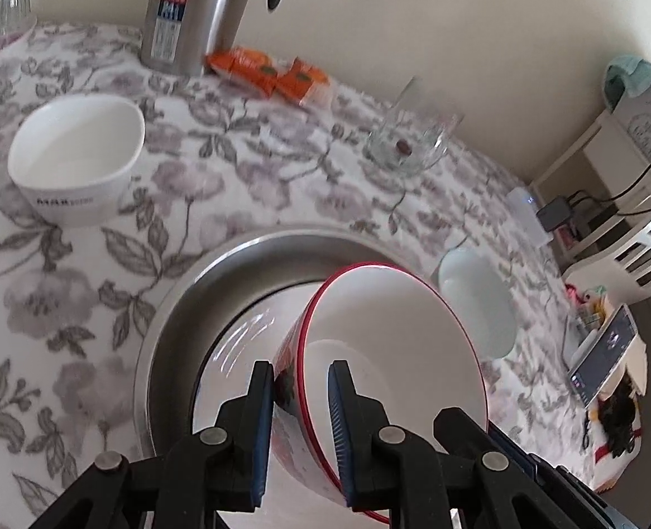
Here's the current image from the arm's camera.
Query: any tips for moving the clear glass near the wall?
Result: grip it gently and keep it steady, since glass can break easily.
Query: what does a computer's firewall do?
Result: filters network traffic
Query: Ranking the round pale bowl at (477, 307) and the squarish white bowl at (76, 162) by distance from the camera, which comes out farther?
Result: round pale bowl
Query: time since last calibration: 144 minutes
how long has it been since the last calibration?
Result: 144 minutes
Query: distance from camera to the round metal tray at (199, 279)? I need it in cm.
Result: 18.5
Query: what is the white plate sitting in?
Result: it's sitting in the round metal dish.
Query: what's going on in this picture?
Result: a black gripper is at a red-rimmed white bowl or cup over a round metal dish, on a table with a floral cloth and other kitchen items.
